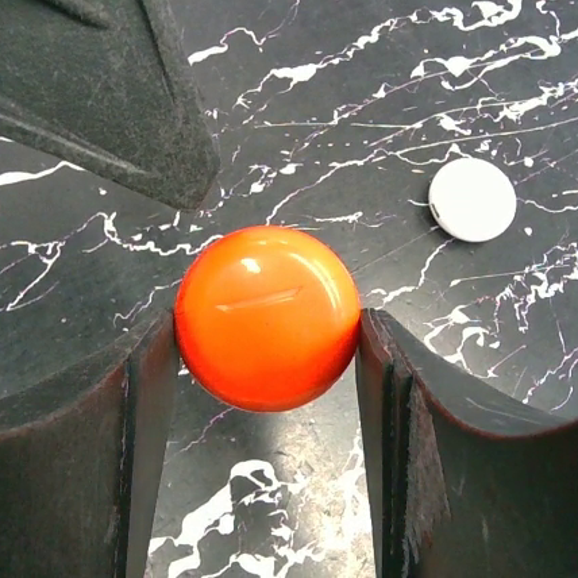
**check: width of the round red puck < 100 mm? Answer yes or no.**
yes

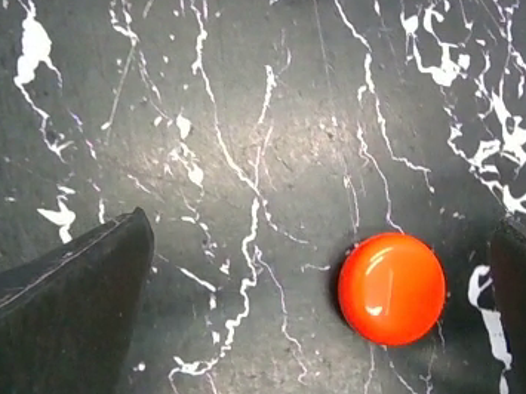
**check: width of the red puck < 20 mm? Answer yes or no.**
no

